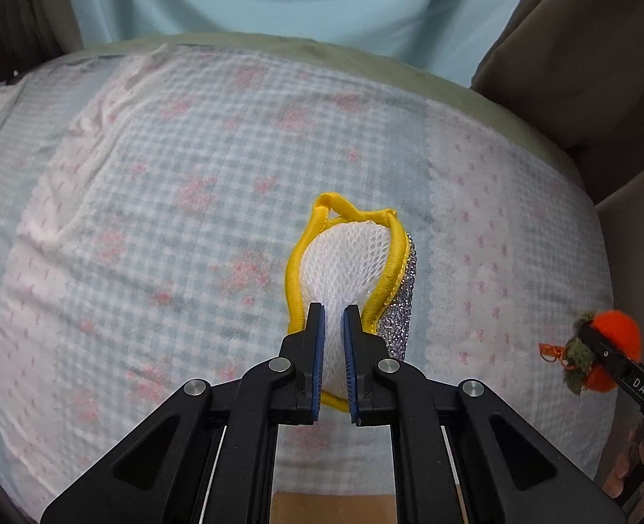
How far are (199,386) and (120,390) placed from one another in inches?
9.72

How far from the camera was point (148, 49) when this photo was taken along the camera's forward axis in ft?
1.074

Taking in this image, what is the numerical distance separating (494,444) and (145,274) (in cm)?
29.9

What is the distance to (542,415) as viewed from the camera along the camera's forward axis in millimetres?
260

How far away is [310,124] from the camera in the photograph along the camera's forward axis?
323 mm

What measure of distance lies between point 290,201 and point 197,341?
17.4 cm

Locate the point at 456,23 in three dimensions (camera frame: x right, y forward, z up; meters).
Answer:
(0.332, 0.430, 0.591)

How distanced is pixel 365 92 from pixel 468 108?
21.0cm

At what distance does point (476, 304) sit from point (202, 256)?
0.314 m

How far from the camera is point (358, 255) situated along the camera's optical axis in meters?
0.145

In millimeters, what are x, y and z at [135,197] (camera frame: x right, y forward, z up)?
(-219, 262, 71)

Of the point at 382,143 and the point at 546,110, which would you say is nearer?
the point at 382,143

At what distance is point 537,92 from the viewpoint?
37.9 centimetres

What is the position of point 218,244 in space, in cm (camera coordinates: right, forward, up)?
(-10.5, 26.6, 1.7)

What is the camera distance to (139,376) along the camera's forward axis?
0.215 m

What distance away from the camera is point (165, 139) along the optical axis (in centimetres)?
28.7

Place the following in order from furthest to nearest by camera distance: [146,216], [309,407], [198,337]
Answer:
[146,216]
[198,337]
[309,407]

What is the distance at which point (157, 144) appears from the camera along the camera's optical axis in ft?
0.931

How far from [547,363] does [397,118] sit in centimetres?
43.2

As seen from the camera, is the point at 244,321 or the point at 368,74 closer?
the point at 244,321

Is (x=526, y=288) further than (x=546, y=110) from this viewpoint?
No

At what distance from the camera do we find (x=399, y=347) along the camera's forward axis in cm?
14.2

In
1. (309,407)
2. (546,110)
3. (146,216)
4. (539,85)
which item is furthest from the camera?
(546,110)
